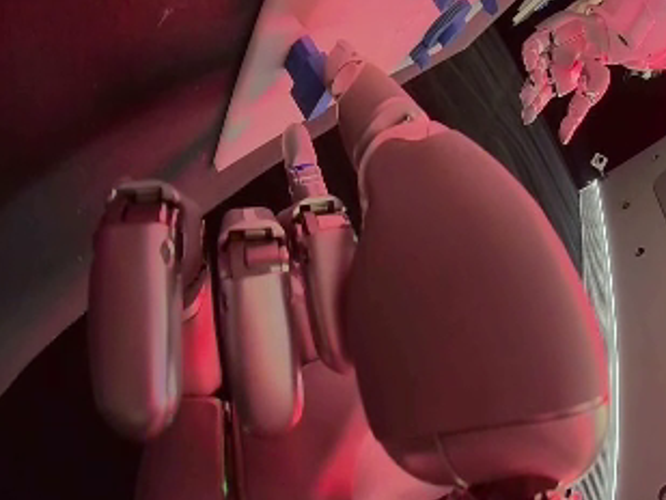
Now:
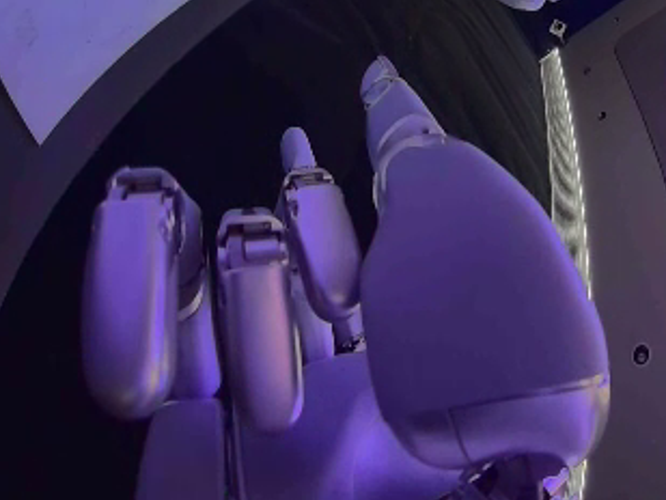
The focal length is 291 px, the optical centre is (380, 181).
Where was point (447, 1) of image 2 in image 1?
[502, 125]
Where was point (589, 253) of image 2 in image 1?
[620, 386]
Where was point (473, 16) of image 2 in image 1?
[523, 143]
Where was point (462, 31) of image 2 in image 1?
[514, 157]
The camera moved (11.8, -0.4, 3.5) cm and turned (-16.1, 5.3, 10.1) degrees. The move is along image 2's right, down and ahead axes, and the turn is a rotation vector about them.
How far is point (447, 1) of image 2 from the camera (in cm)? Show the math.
Match in image 1: (502, 125)
Lens distortion: too large to triangulate
Depth by eye ≈ 168.1 cm
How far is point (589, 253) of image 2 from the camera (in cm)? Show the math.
Match in image 1: (620, 386)
Lens distortion: too large to triangulate
Depth by eye ≈ 133.2 cm
